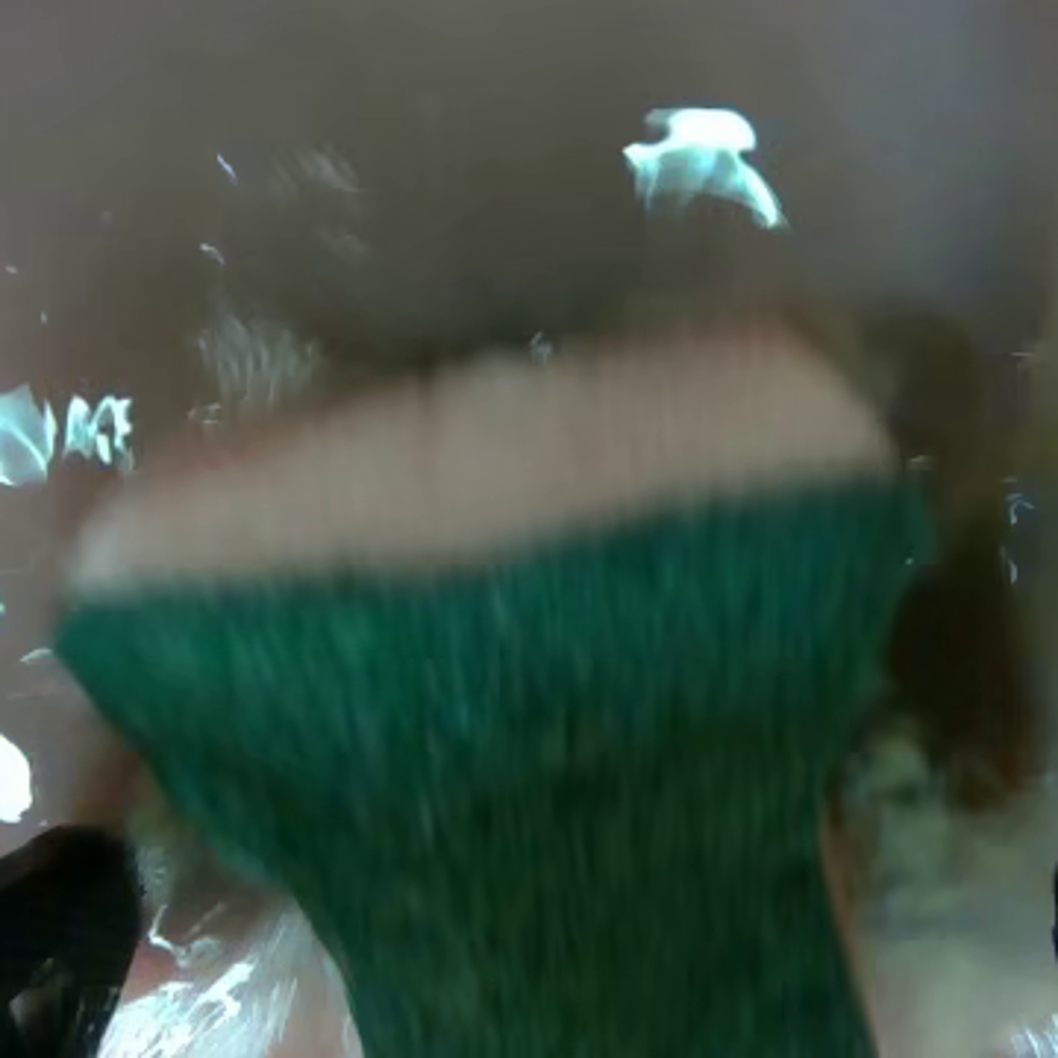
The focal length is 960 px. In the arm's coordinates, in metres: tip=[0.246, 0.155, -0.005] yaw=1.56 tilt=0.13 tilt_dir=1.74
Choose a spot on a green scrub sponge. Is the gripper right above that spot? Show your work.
Green scrub sponge: at (509, 706)
Where the gripper would land: (588, 869)
Error right in the picture ≈ -0.007 m
Error up in the picture ≈ 0.027 m
Picture right, in the arm's axes = (cos(yaw), sin(yaw)) = (cos(1.56), sin(1.56)) = (0.011, 1.000)
Picture up, in the arm's axes = (-sin(yaw), cos(yaw)) = (-1.000, 0.011)
Move = error right × picture right + error up × picture up = -0.007 × (0.011, 1.000) + 0.027 × (-1.000, 0.011) = (-0.027, -0.007) m
Goal = tip + move = (0.246, 0.155) + (-0.027, -0.007) = (0.219, 0.148) m
Length of the move = √((-0.027)² + (-0.007)²) = 0.028 m
Lined up (within 0.02 m)? 0.028 ≥ 0.02, so no
